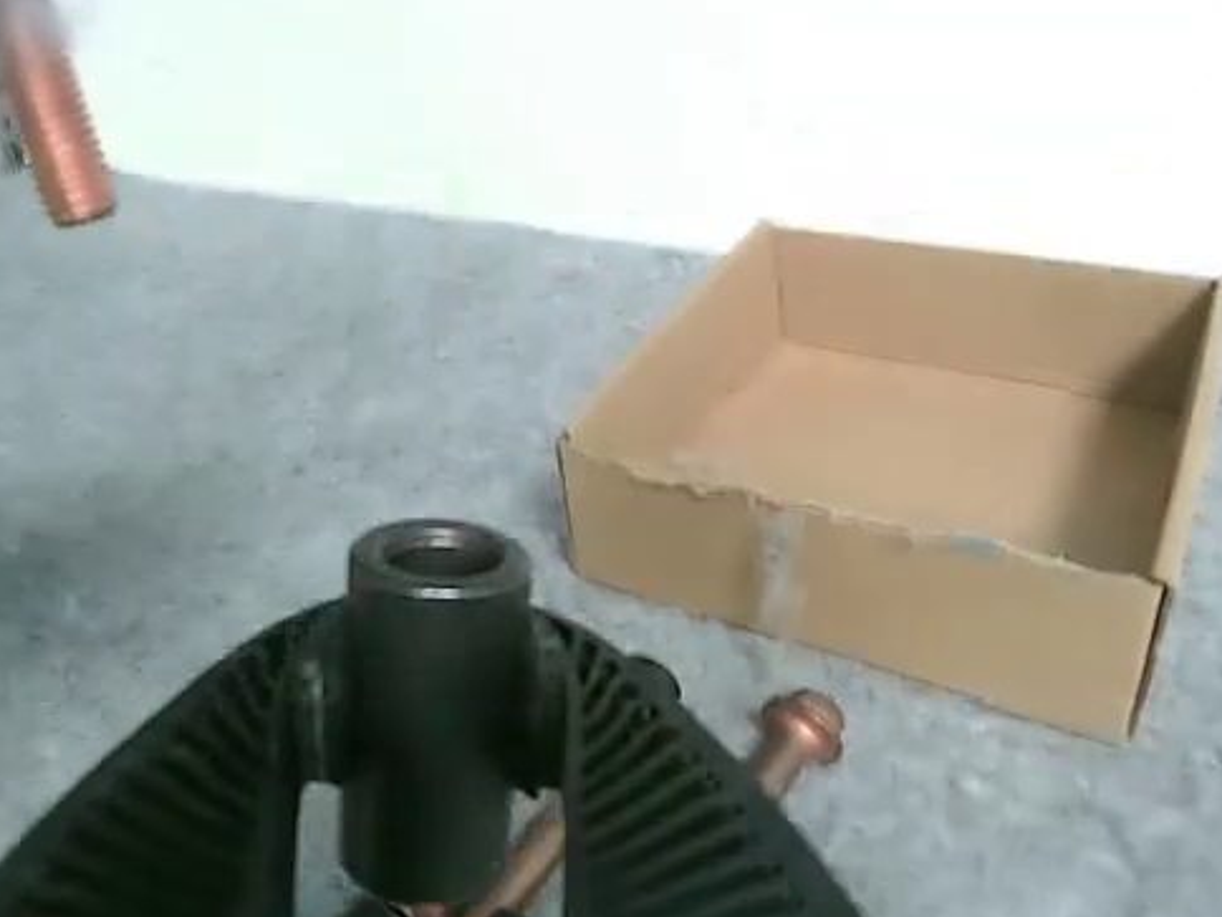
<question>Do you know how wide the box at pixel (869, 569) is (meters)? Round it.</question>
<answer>Just about 0.15 meters.</answer>
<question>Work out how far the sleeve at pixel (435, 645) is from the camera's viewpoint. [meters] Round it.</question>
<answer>Estimated at 0.11 meters.</answer>
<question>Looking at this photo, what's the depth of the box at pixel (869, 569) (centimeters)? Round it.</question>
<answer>Estimated at 28 centimeters.</answer>
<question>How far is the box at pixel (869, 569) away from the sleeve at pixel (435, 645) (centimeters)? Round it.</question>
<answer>Close to 20 centimeters.</answer>
